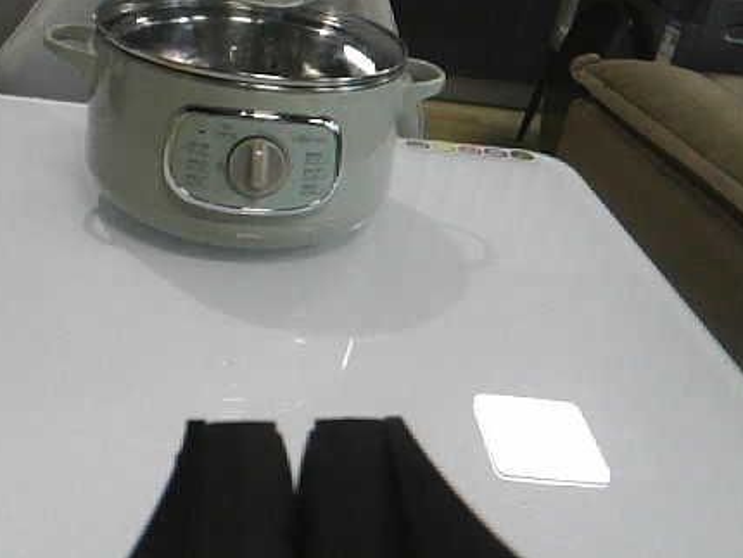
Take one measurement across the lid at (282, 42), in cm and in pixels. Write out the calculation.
Actual span: about 23.0 cm
Edge pixels: (97, 27), (404, 53)
Span in pixels = sqrt((404 - 97)^2 + (53 - 27)^2) = 308 px
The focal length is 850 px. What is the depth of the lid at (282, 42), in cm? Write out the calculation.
Depth = focal length * actual span / span in pixels = 850 * 23.0 / 308 = 63.5 cm
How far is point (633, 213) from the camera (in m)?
1.475
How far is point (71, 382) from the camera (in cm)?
48.3
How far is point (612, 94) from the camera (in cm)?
159.2
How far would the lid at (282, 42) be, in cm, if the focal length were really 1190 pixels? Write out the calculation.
Depth = focal length * actual span / span in pixels = 1190 * 23.0 / 308 = 88.9 cm
